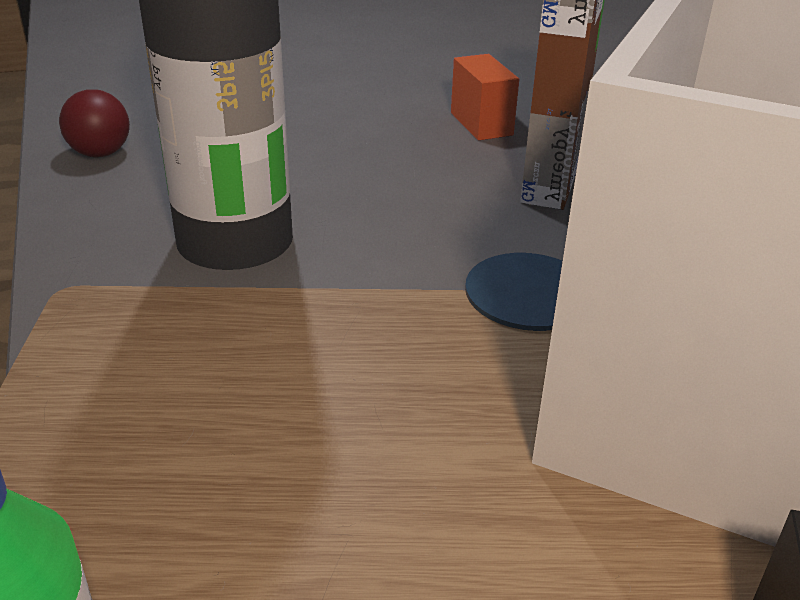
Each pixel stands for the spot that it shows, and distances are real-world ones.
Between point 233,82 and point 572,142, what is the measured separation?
270 mm

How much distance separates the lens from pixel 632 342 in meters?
0.410

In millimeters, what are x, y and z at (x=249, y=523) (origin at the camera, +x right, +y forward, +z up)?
(-76, 443, -114)

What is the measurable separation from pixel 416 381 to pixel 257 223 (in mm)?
173

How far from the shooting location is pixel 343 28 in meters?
1.064

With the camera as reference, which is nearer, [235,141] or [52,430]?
[52,430]

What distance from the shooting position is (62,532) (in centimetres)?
30.3

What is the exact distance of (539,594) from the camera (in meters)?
0.412

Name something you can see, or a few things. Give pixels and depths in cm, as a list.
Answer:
- ball (94,123): 73.3 cm

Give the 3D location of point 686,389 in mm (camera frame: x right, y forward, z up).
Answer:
(135, 411, -42)

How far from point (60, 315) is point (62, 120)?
0.234 metres

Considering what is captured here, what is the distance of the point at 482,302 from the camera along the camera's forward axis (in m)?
0.596

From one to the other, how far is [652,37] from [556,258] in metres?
0.262

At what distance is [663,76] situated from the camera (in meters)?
0.458

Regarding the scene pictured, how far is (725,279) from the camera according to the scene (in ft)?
1.223

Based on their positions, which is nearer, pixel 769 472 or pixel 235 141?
pixel 769 472

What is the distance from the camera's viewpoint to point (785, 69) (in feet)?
1.932
